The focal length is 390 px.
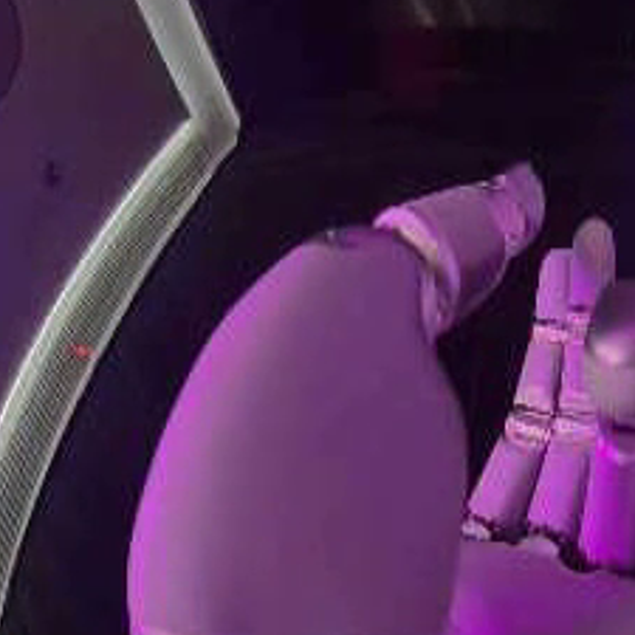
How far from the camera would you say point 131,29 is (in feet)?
4.293

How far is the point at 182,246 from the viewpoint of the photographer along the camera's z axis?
4.691 ft

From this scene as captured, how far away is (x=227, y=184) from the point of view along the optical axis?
148.0 cm

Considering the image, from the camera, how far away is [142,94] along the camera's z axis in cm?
139.0

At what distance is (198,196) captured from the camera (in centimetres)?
156.8

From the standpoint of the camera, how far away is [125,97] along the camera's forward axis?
4.420ft

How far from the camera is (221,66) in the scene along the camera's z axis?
1.598 metres

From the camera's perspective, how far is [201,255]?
1.317m

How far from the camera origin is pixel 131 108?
1.367 metres
